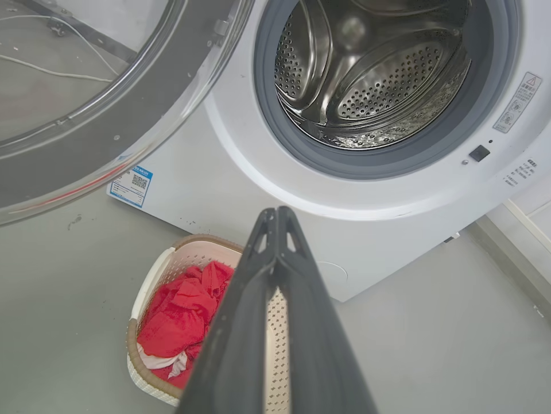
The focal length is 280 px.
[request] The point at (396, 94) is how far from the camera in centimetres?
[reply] 73.7 centimetres.
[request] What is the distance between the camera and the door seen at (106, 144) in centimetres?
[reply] 26.0 centimetres.
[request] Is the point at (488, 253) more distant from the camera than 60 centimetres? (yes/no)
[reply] Yes.
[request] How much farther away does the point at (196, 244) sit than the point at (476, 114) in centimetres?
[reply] 9.6 centimetres.
